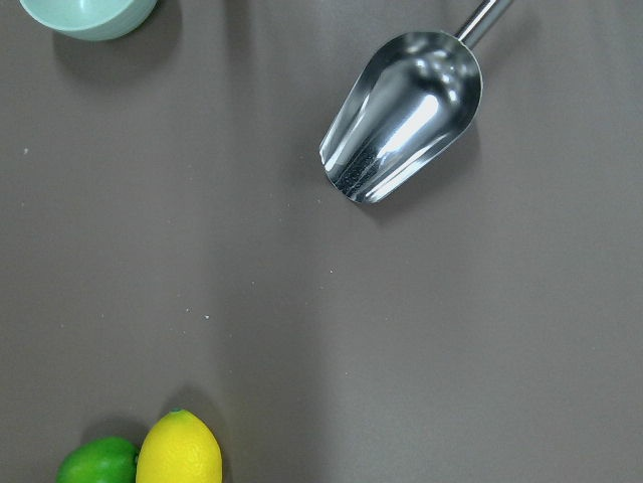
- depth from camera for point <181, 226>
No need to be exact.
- It's roughly 43 centimetres from the lens.
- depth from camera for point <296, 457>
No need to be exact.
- It's roughly 40 centimetres from the lens.
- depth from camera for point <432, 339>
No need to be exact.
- It's roughly 39 centimetres from the lens.
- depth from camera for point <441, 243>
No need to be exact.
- It's roughly 40 centimetres from the lens.
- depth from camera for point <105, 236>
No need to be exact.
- It's roughly 44 centimetres from the lens.
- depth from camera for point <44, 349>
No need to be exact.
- It's roughly 44 centimetres from the lens.
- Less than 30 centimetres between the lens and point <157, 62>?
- no
